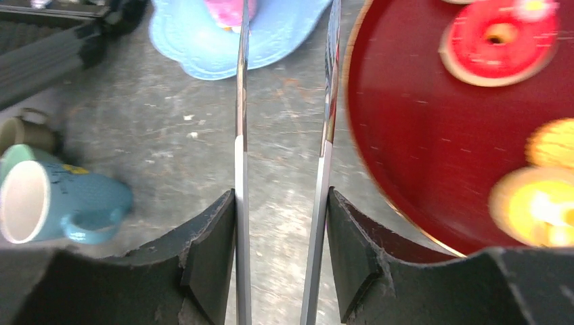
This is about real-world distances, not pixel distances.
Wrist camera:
Measure the straight-line distance from the spot at pixel [76, 89] to the spot at pixel [523, 182].
~22.3 inches

As seen in the photo, which lies farther from the camera: the spot at pixel [181, 144] or the spot at pixel [76, 89]?
the spot at pixel [76, 89]

Guess how far the spot at pixel [120, 250] is from the lens.
~14.6 inches

which one closer to camera, the spot at pixel [13, 125] or the spot at pixel [300, 138]?
the spot at pixel [300, 138]

The spot at pixel [181, 210] and the spot at pixel [523, 182]: which is further from the camera?
the spot at pixel [181, 210]

